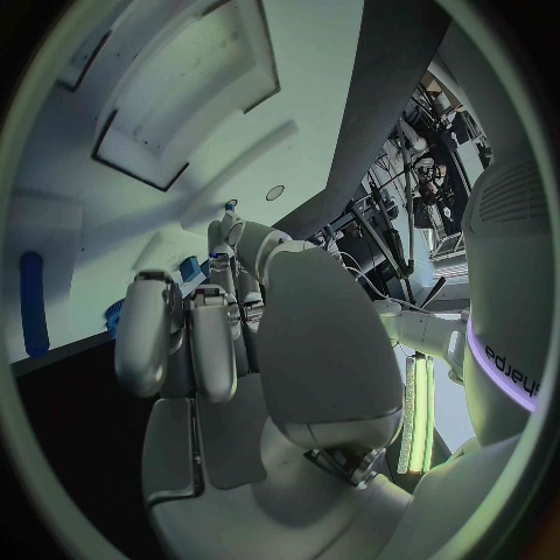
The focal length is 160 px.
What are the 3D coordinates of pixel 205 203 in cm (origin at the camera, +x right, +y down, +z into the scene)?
(-5.4, -4.8, 11.1)

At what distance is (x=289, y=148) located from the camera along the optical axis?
4.49 inches

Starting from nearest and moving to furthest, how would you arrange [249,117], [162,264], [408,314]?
[249,117] → [162,264] → [408,314]

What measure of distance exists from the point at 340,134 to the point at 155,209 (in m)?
0.180

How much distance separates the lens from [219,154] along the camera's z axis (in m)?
0.086

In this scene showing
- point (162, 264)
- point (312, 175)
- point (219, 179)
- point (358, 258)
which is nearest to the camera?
point (219, 179)

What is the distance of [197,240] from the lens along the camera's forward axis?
6.02 inches

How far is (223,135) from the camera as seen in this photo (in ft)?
0.246

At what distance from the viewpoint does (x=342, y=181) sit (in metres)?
0.261

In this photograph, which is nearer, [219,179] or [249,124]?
[249,124]

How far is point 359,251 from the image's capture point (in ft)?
4.541

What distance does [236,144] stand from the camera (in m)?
0.085

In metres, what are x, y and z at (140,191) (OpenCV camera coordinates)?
(-0.081, -0.042, 0.068)

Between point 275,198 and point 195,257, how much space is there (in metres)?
0.110

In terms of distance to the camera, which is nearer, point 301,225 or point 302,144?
point 302,144

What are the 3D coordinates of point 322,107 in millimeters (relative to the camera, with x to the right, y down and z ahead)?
(36, -104, 89)

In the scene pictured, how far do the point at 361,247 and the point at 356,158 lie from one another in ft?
4.501

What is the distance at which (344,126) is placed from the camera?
0.402 ft

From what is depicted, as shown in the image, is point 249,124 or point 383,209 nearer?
point 249,124

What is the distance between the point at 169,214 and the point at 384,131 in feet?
0.917

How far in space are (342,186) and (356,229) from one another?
50.88 inches

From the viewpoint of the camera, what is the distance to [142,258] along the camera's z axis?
0.375ft
